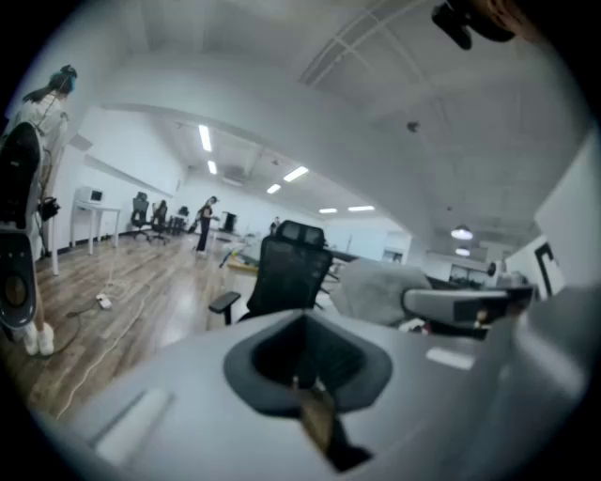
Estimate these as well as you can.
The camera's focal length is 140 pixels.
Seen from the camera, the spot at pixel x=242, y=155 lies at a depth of 13 feet.
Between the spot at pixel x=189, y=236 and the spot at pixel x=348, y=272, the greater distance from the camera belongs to the spot at pixel x=189, y=236.
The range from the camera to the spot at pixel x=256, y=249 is 4 feet.
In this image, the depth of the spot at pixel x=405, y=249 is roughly 15 feet.
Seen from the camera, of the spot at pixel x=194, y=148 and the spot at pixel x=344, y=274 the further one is the spot at pixel x=194, y=148.
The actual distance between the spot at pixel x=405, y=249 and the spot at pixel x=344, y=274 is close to 19 feet.
